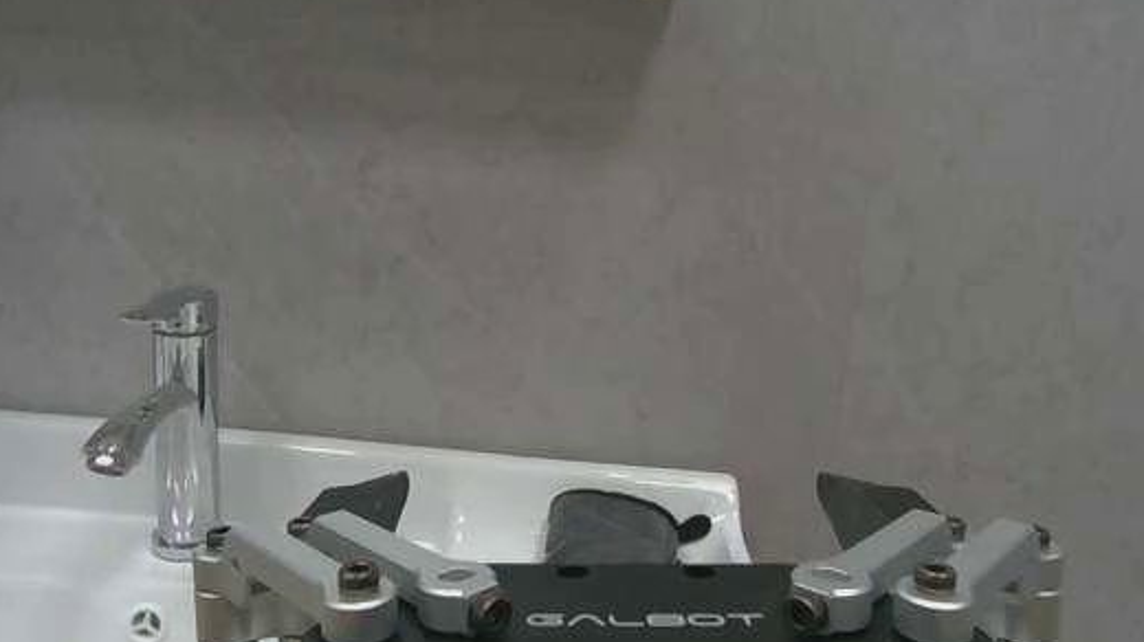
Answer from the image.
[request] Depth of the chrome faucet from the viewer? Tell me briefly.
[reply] In camera coordinates, the chrome faucet has a depth of 0.587 m.
